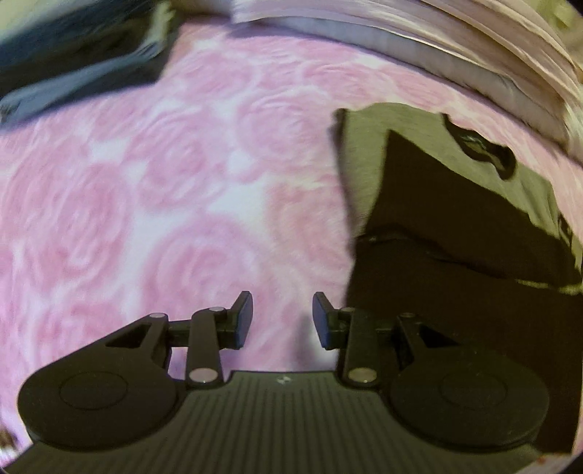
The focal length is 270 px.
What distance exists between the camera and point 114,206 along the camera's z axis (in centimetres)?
20.1

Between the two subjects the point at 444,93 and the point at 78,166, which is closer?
the point at 78,166

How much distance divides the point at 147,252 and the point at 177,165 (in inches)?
3.46

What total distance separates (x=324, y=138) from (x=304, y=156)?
0.036m

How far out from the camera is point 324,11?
0.311m

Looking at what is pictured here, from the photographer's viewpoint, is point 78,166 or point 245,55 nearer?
point 78,166

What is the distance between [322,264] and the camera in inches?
7.92

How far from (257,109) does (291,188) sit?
0.113m

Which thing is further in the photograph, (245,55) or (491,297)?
(245,55)

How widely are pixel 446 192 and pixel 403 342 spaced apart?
0.205m

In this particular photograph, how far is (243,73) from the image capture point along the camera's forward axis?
31.0 cm

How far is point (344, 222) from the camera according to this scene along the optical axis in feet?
0.725

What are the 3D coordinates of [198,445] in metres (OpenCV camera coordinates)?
(-0.017, 0.041, 0.038)

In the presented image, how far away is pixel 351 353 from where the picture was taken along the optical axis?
0.230 feet

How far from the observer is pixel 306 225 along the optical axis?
0.216 metres

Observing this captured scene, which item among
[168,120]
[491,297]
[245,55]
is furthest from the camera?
[245,55]

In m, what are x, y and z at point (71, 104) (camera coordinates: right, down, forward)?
(-0.297, -0.177, 0.256)

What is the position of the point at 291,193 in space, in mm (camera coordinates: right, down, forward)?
(5, -33, 230)

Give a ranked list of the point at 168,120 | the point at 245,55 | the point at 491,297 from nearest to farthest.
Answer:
the point at 491,297
the point at 168,120
the point at 245,55

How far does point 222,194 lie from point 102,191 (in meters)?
0.116

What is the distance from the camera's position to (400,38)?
1.054ft

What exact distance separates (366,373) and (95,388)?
0.227 ft

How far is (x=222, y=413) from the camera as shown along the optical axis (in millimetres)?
48
